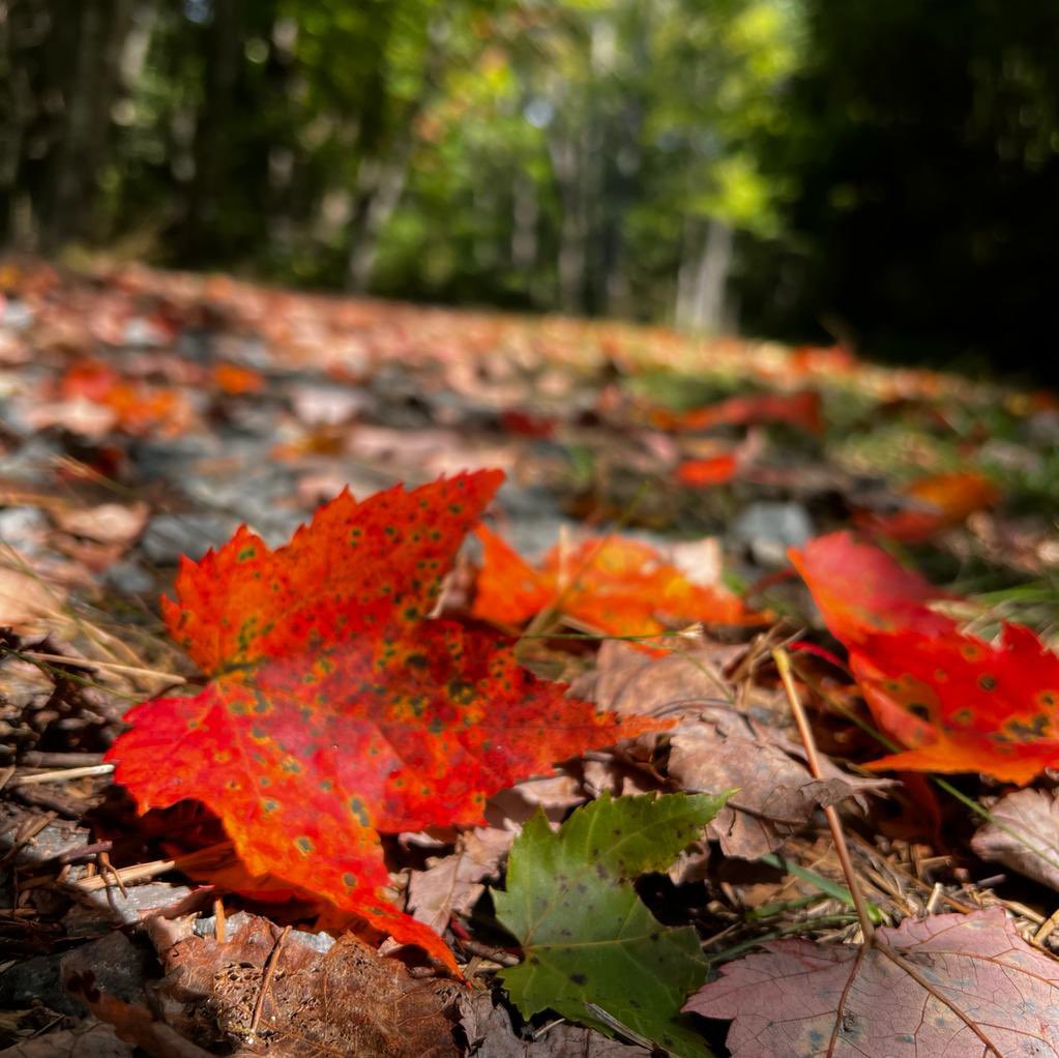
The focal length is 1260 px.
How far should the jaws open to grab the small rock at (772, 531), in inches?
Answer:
about 1.0 inches
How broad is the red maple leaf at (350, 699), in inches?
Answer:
about 2.9 inches
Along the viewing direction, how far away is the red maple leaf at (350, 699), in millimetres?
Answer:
about 196 millimetres
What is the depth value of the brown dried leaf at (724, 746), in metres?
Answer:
about 0.209 metres
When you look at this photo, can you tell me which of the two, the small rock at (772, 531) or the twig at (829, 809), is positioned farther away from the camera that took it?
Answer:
the small rock
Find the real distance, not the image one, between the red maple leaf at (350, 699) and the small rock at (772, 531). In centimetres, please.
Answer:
about 21.5 centimetres
